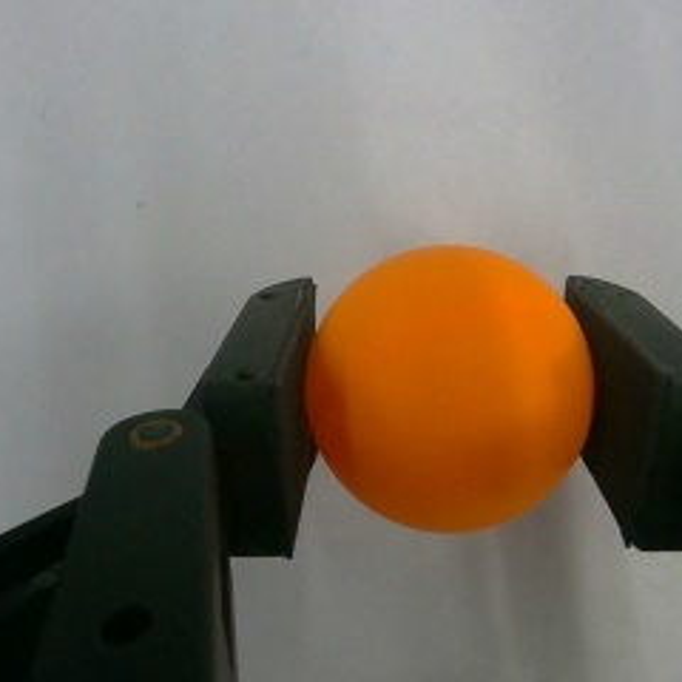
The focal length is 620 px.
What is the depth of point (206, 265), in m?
0.128
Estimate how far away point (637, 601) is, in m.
0.119
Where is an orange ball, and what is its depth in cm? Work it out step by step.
Location: (450, 376)
Endpoints: (448, 248), (448, 529)
Size in pixels = 529 - 248 = 281 px
True size ~ 4.2 cm
Depth = focal length * true size / size in pixels = 620 * 4.2 / 281 = 9.3 cm
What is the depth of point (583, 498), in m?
0.121
